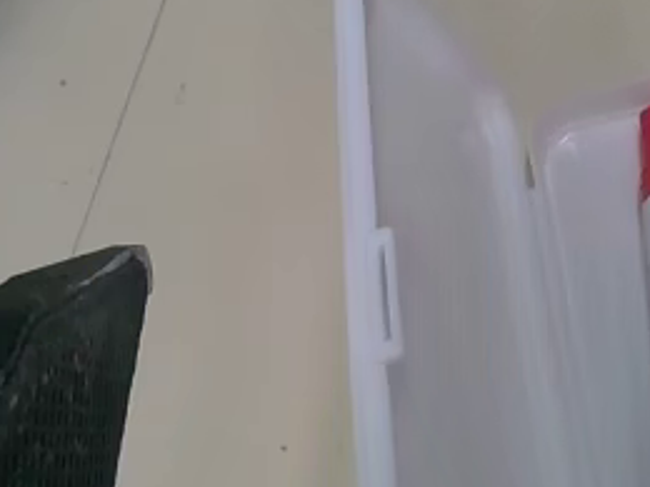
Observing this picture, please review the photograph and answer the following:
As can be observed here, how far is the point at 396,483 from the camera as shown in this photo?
170 millimetres

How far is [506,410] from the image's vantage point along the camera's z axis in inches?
9.62

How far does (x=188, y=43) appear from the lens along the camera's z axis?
0.40m

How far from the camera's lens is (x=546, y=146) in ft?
1.01

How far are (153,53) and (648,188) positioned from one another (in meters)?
0.22

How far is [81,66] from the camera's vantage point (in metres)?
0.42

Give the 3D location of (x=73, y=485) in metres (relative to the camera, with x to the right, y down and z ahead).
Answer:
(-0.020, 0.020, 0.083)

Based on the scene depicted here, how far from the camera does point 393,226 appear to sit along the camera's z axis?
0.669ft

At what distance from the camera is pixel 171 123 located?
1.270ft

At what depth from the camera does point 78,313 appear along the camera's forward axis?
8.4 cm

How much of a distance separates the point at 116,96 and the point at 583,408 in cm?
23.3

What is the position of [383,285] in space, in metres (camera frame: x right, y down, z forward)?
(0.011, 0.008, 0.187)

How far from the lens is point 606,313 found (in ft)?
0.91

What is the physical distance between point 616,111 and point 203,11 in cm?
18.4

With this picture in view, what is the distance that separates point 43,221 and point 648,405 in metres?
0.24

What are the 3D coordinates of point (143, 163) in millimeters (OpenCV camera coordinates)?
(-68, -31, 383)

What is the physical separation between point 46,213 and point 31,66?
3.25 inches
